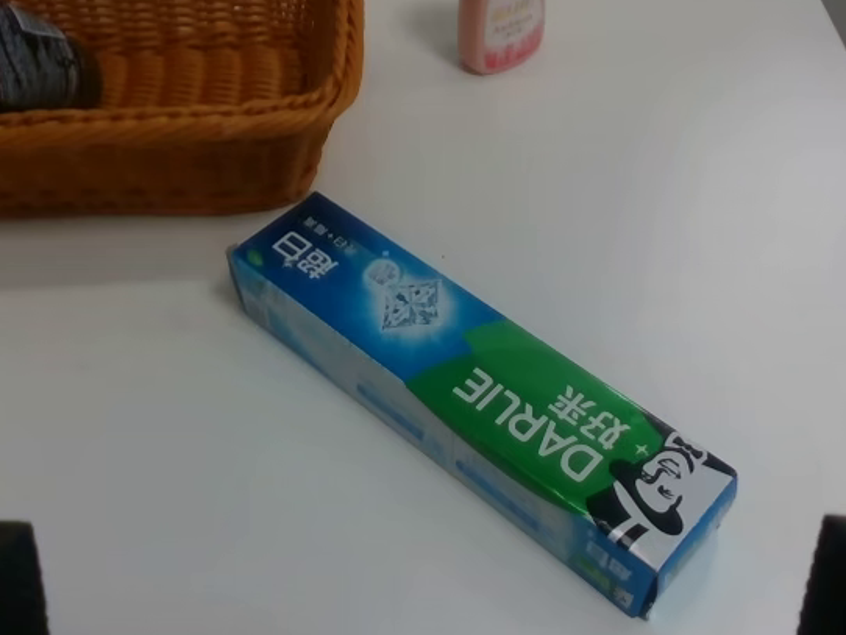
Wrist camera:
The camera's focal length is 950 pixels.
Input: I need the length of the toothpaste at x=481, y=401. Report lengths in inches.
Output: 9.3 in or so.
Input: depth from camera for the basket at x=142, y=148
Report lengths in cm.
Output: About 44.3 cm from the camera.
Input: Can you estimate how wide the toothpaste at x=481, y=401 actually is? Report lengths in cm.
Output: Approximately 6.7 cm.
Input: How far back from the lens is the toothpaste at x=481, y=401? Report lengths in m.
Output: The toothpaste at x=481, y=401 sits about 0.384 m away.
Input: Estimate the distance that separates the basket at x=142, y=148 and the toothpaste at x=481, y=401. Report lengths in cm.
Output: Close to 20.0 cm.
